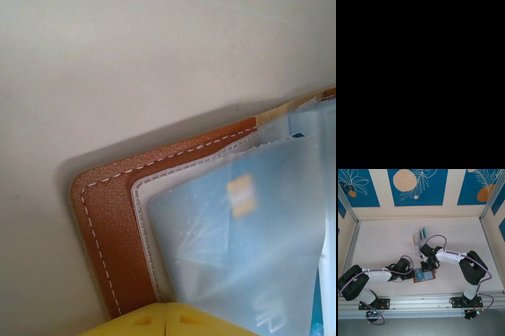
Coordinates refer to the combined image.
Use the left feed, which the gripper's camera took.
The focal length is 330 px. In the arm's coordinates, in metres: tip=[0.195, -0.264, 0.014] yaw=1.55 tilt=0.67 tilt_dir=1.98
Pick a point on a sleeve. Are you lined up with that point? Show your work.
Sleeve: at (242, 240)
Spot straight below the gripper: (161, 316)
Error right in the picture ~ 0.023 m
Error up in the picture ~ 0.021 m
Picture right, in the arm's axes = (cos(yaw), sin(yaw)) = (cos(1.55), sin(1.55)) = (0.021, 1.000)
Picture up, in the arm's axes = (-sin(yaw), cos(yaw)) = (-1.000, 0.021)
Move = error right * picture right + error up * picture up = 0.023 * (0.021, 1.000) + 0.021 * (-1.000, 0.021) = (-0.021, 0.023) m
New position = tip + move = (0.195, -0.264) + (-0.021, 0.023) = (0.174, -0.241) m
Length of the move = sqrt((-0.021)**2 + 0.023**2) = 0.031 m
Lined up (within 0.02 m)? 0.031 >= 0.02, so no
